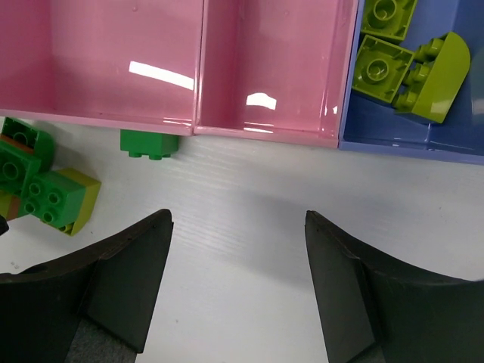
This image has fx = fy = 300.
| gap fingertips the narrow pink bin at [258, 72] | 11.6 centimetres. |
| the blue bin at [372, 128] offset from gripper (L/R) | 9.2 centimetres to the right. |
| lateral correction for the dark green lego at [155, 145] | 6.0 centimetres to the left. |
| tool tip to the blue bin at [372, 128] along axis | 8.0 centimetres. |
